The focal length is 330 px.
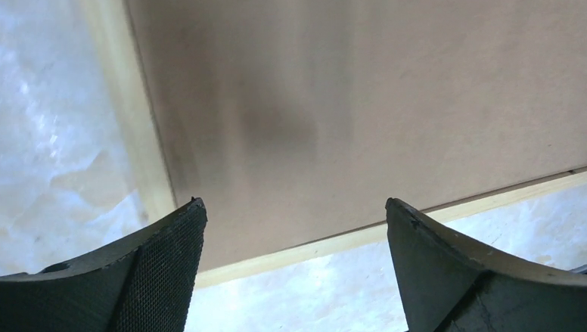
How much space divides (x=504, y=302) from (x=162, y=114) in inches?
5.93

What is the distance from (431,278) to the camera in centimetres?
9.9

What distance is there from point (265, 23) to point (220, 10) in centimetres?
2.1

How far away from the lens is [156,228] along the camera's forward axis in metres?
0.106

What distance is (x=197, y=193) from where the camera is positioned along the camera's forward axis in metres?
0.185

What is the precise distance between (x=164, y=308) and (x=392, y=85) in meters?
0.158

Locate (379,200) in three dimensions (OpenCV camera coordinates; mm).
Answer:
(61, 24, 231)

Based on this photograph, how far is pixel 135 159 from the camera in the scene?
16.4 cm

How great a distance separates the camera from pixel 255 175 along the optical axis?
0.628 ft

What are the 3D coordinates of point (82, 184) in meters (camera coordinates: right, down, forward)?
(-0.104, 0.009, 0.162)

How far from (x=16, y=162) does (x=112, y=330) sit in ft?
0.391

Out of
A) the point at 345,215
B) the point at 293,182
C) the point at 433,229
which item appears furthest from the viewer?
the point at 345,215

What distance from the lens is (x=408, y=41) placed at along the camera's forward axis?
0.176 m

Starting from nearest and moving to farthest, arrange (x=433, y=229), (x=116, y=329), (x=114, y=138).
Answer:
(x=116, y=329), (x=433, y=229), (x=114, y=138)

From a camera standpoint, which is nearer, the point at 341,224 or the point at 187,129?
the point at 187,129

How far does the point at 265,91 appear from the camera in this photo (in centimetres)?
16.9

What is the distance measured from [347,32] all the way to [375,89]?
0.121 feet

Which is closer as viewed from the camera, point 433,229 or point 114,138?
point 433,229

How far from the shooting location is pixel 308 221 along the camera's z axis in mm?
222

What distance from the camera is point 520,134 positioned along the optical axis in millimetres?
240

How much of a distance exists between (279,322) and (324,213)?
0.109 metres

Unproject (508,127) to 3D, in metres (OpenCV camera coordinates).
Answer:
(0.155, -0.028, 0.232)

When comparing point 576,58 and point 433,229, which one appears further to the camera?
point 576,58
